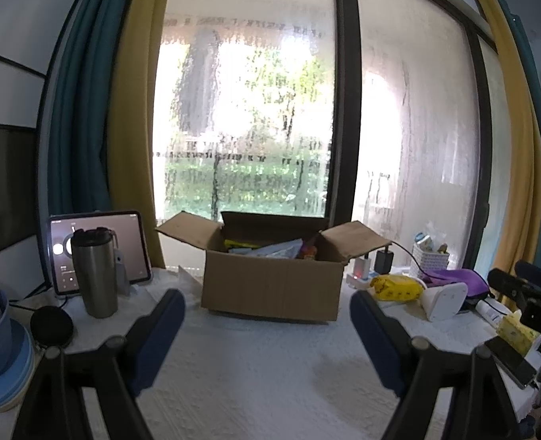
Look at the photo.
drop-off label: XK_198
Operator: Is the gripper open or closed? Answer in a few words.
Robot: It is open.
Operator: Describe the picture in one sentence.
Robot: An open cardboard box full of items sits on a white-covered table in front of tall windows, with a metal tumbler and a dark screen on the left, assorted items on the right, and two black gripper fingers in the foreground.
Operator: Taking depth into account, what's the distance between the white-covered table at (259, 401) and the box at (273, 285)? A rough figure will do. Write numbers in words.
Robot: Twenty-one centimetres.
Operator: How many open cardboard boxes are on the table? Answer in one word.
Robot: One
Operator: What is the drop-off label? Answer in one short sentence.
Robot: The drop-off label is XK_198.
Operator: Can you tell how much farther the camera is from the surface at (158, 222) than from the white-covered table at (259, 401)? A rough figure will do. Write numbers in words.
Robot: Forty-five centimetres.
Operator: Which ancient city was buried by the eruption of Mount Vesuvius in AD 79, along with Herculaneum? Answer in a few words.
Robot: Pompeii
Operator: Estimate the camera's range to the surface at (321, 223). A rough figure will do. Write numbers in words.
Robot: Sixty centimetres.
